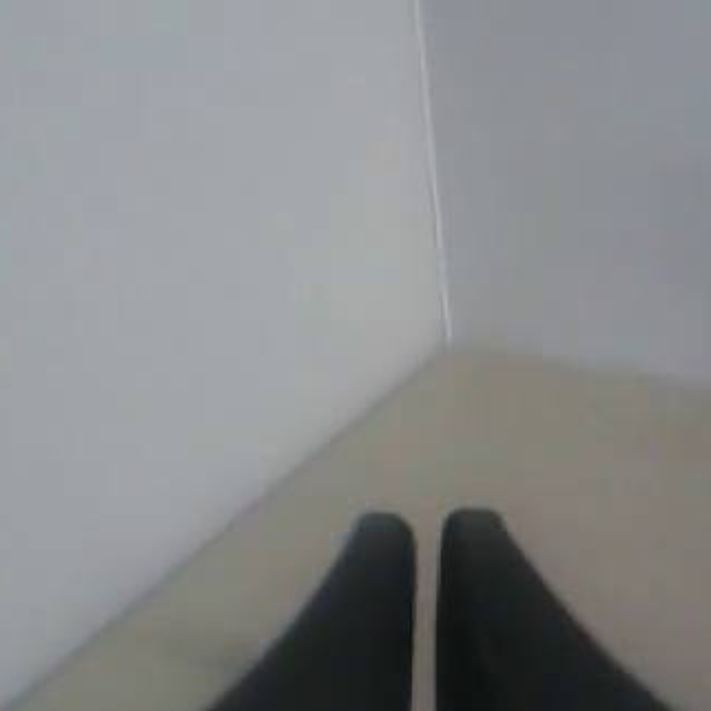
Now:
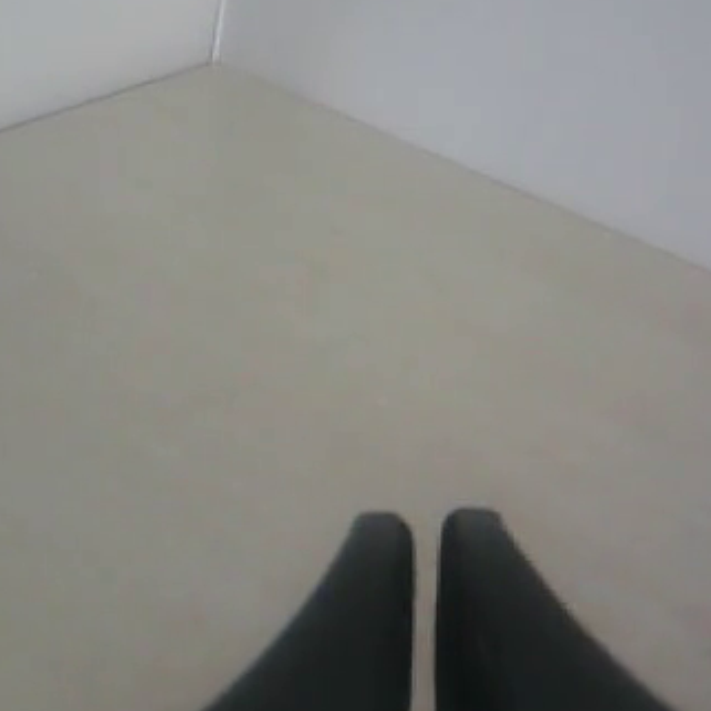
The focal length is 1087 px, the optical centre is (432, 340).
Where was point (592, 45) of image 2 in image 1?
out of view
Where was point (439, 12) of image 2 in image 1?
[634, 268]
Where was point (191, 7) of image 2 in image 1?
[424, 318]
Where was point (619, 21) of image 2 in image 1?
out of view
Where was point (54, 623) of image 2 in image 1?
out of view
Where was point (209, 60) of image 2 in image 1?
[448, 352]
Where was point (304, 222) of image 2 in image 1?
[564, 497]
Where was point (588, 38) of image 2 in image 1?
out of view
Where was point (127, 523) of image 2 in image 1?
out of view
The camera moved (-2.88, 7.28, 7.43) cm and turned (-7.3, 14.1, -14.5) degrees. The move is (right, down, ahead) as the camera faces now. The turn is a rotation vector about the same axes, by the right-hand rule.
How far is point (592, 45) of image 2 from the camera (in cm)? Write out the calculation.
Same point in image 1: out of view, so can't triangulate
Depth ≈ 65.3 cm
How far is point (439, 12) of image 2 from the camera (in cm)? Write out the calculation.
Same point in image 1: (634, 268)
Lens distortion: small
With the camera's turn undone = (634, 268) rotated by (7.3, -14.1, 14.5) degrees = (397, 150)
Disparity in y = 150 - 12 = 138 px
Pixels from centre = 150 - 340 = -190 px
Depth = (focal length × move down - pixels from centre × move ahead) / disparity = (1087 × 7.28 - (-190) × 7.43) / 138 = (7913.36 - (-1411.7)) / 138 = 9325.06 / 138 = 67.6 cm
